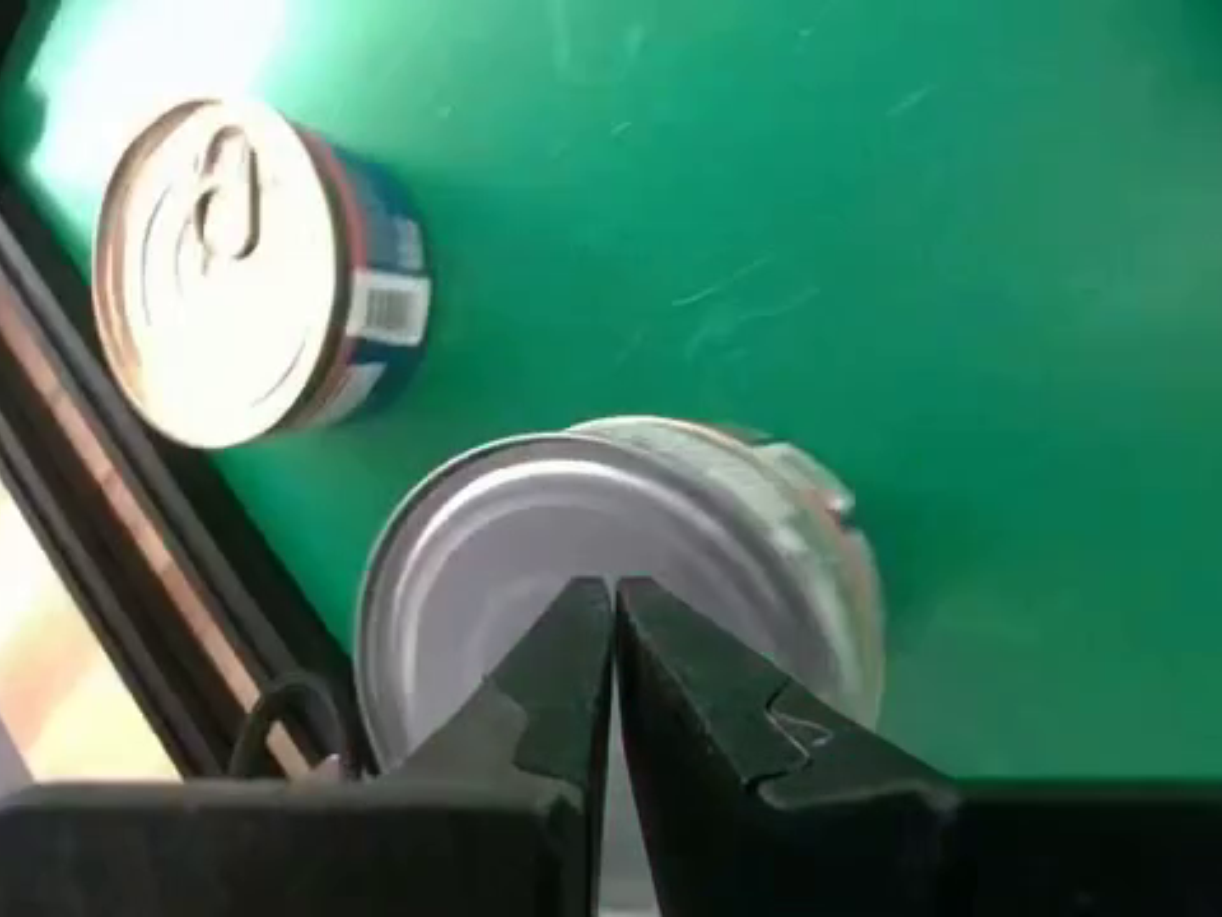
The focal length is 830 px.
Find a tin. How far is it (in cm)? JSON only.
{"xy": [260, 258], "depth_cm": 19.3}
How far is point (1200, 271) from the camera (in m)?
0.14
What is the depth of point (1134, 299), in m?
0.15
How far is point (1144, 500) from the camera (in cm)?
15.3
